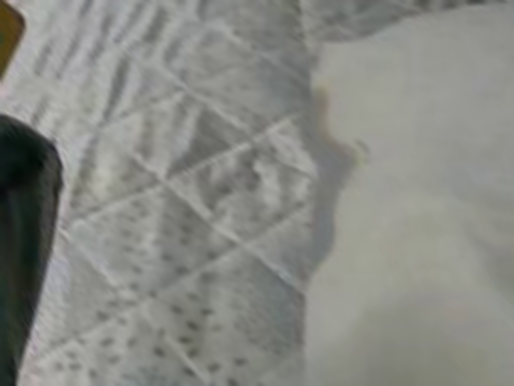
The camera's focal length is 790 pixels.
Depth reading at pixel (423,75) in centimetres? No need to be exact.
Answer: The z-distance from the camera to pixel (423,75) is 53 cm.
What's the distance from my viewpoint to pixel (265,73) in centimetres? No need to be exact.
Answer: Pixel (265,73) lies at roughly 78 cm from the camera.
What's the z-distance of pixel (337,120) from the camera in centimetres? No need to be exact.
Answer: The distance between the lens and pixel (337,120) is 57 cm.
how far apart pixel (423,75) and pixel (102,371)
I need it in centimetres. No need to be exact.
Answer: The straight-line distance between pixel (423,75) and pixel (102,371) is 29 cm.
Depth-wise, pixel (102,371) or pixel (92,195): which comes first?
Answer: Between pixel (102,371) and pixel (92,195), the one more in the foreground is pixel (102,371).
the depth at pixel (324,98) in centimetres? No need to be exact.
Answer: In camera coordinates, pixel (324,98) has a depth of 62 cm.
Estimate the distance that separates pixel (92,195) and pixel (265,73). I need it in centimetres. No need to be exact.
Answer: A straight line from pixel (92,195) to pixel (265,73) would be 23 cm long.
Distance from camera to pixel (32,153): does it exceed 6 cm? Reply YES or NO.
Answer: YES
